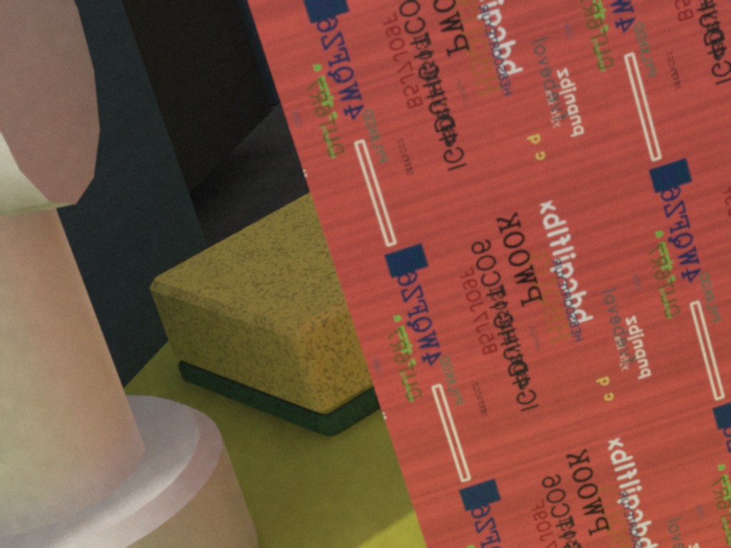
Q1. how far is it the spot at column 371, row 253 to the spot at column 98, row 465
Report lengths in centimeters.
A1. 9.5

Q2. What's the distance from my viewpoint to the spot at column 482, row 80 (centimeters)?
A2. 45.5

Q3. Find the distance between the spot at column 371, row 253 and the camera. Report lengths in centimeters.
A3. 46.5

